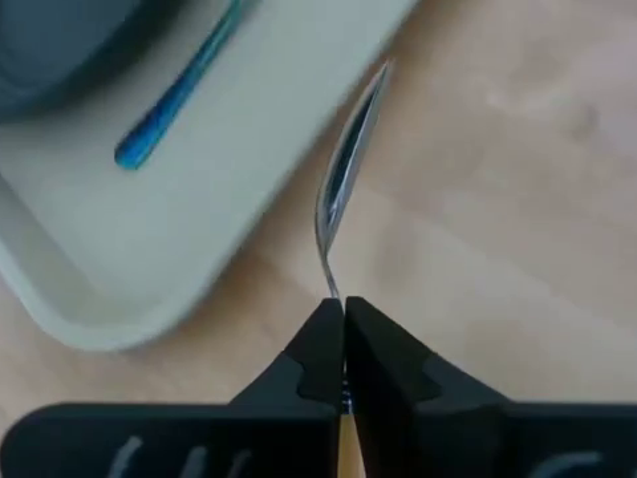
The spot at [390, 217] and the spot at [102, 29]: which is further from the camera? It's the spot at [102, 29].
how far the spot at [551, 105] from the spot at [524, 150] I get 18 mm.
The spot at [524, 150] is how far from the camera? It's 149 mm away.
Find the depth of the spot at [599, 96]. Its depth is about 145 mm.
